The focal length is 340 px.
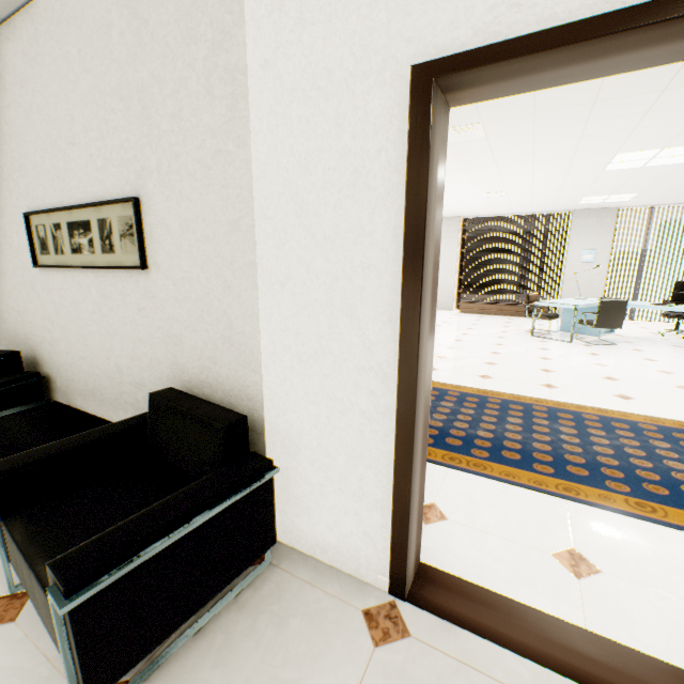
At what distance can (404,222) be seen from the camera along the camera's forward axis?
1.23 metres

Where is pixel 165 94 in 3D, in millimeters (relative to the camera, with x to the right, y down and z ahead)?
(-868, -1214, 1678)

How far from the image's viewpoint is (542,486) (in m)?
2.35

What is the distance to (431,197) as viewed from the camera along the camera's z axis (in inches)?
47.9

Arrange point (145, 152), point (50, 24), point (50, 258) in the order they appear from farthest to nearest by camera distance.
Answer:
1. point (50, 258)
2. point (50, 24)
3. point (145, 152)

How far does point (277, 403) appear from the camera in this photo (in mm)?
1717

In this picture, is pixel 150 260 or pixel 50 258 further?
pixel 50 258

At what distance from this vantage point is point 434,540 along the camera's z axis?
1897 mm

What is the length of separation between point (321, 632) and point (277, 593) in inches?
10.7

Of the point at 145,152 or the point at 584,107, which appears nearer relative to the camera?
the point at 145,152

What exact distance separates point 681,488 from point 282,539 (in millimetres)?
2677

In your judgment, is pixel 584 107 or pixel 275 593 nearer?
pixel 275 593

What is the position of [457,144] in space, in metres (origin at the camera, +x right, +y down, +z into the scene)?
(1.49, -2.54, 4.41)

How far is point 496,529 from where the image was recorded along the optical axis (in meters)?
1.98

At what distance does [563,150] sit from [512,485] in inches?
180

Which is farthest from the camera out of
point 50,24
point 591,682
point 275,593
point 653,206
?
point 653,206

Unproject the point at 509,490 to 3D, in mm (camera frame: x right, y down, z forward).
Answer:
(1138, 1007, 2326)

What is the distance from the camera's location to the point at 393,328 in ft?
4.42

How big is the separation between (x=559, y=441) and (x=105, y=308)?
12.1 feet

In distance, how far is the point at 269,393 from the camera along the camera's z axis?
1.73 m

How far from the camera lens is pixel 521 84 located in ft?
3.72

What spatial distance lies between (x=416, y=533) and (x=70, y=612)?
130 centimetres

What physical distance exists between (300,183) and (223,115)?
52 centimetres
